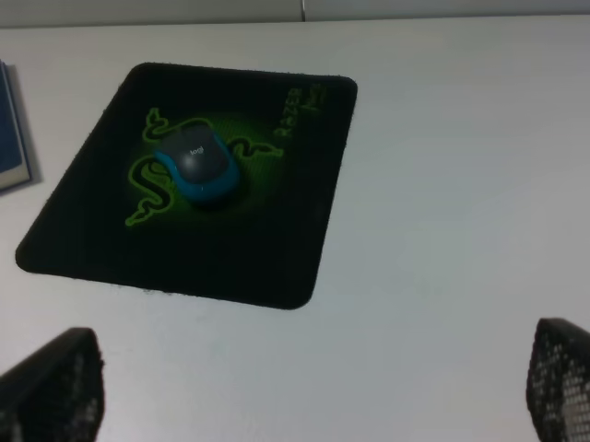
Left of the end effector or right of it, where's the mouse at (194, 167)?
Left
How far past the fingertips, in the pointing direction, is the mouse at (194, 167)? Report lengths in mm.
348 millimetres
